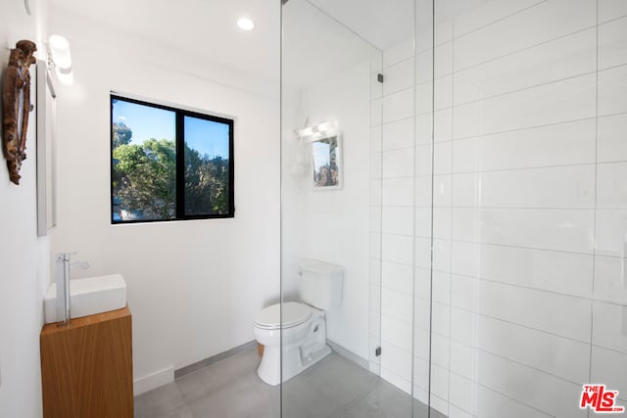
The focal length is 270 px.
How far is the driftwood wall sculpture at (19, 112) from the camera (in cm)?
73.9
